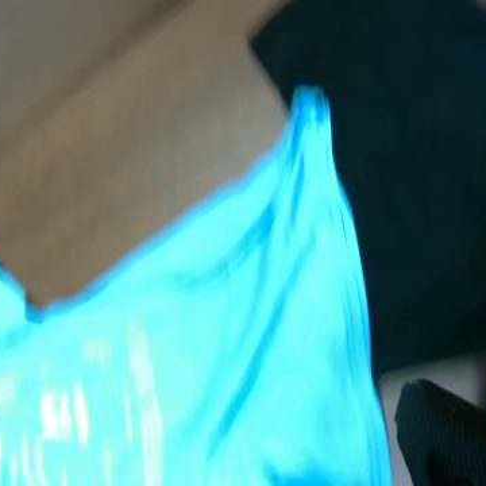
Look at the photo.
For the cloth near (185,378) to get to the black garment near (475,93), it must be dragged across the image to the right.
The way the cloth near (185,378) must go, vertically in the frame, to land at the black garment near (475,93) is up.
